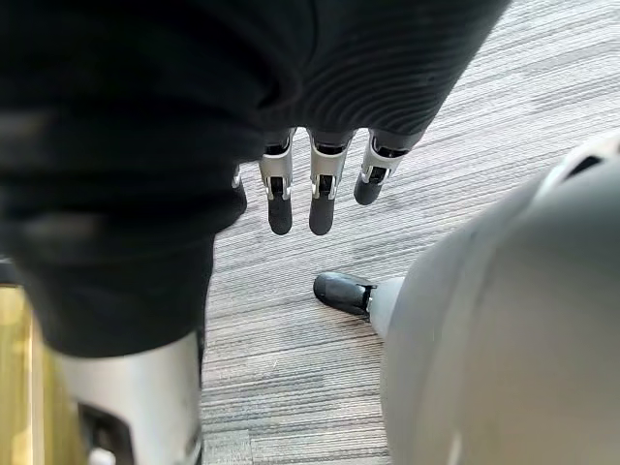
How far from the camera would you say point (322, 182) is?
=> ~0.140 meters
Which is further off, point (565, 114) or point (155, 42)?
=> point (565, 114)
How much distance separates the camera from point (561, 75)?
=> ~0.498 meters
